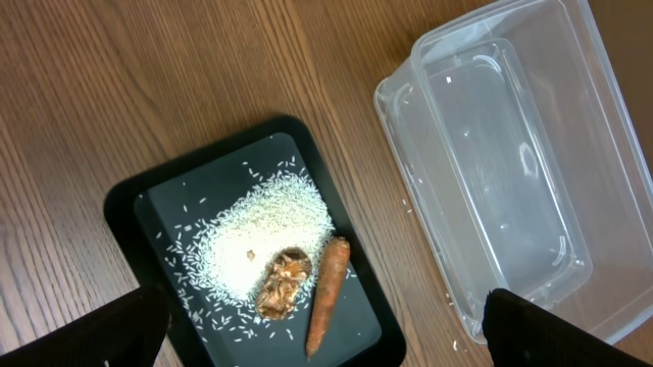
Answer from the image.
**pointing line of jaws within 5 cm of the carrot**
No.

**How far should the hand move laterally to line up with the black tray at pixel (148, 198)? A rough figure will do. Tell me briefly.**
It comes to 17 cm to the left.

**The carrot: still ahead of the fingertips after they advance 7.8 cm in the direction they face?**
Yes.

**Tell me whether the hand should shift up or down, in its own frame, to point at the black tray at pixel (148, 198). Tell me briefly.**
It's down.

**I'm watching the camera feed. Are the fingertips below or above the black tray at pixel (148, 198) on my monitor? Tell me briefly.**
The fingertips appear below the black tray at pixel (148, 198) in the photo.

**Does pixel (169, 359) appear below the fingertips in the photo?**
Yes.

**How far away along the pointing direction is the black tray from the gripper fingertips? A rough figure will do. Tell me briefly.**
Something like 20 cm.

